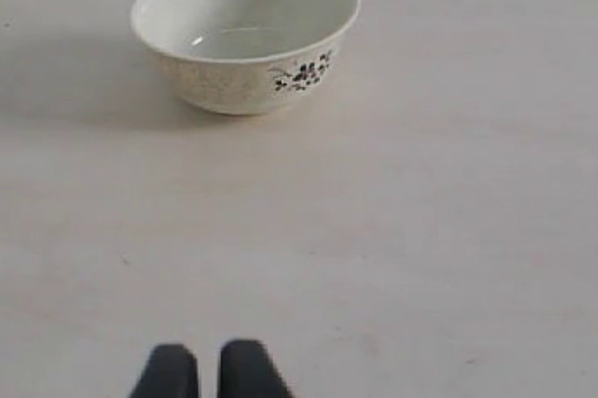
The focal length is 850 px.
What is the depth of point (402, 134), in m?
0.46
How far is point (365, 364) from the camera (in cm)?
33.4
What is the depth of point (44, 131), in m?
0.49
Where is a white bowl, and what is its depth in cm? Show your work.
Pixel: (244, 35)
Edges: (139, 37), (343, 37)
Size in the image = 343 - 139 = 204 px
Actual size ≈ 11.4 cm
Depth = focal length * actual size / size in the image = 850 * 11.4 / 204 = 47.5 cm
